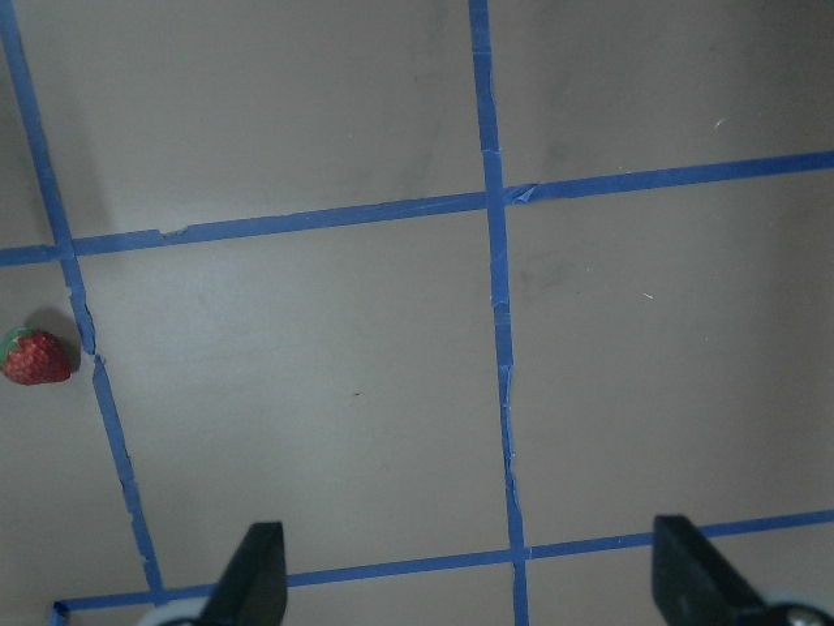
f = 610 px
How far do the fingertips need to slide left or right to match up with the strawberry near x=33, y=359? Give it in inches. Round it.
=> 9 inches to the left
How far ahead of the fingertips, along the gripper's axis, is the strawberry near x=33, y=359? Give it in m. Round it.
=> About 0.17 metres
